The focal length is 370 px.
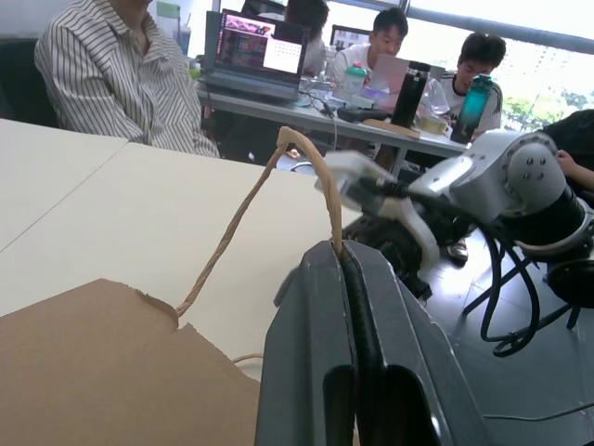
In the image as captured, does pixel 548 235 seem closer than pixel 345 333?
No

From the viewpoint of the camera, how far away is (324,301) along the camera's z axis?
0.218 ft

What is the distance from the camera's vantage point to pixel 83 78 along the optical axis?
3.385ft

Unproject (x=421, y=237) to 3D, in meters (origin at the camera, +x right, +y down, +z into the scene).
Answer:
(0.089, 0.010, 0.258)

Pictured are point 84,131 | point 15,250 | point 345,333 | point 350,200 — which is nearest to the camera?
point 345,333

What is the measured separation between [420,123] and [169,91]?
82.7 cm

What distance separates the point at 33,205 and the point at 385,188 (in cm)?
45.1

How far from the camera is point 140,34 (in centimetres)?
108.5

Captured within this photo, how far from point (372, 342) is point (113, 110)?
121.4 cm

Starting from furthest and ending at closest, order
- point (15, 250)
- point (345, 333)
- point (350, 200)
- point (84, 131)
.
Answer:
point (84, 131) → point (15, 250) → point (350, 200) → point (345, 333)

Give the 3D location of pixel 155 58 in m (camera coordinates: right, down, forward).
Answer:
(-0.425, -0.502, 1.112)

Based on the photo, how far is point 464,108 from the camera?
114.3 centimetres

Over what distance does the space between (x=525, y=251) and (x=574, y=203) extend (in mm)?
58

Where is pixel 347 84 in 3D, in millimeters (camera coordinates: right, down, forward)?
(183, -485, 1280)

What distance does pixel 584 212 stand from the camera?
324mm

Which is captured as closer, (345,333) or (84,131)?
(345,333)

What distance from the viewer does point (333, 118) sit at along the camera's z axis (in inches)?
42.47

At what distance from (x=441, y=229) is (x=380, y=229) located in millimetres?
52

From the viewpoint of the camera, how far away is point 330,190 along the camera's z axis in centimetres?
10.2

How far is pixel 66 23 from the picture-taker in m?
1.000

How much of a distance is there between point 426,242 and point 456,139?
3.451ft

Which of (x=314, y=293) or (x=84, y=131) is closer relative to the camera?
(x=314, y=293)

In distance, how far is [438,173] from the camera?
0.308m
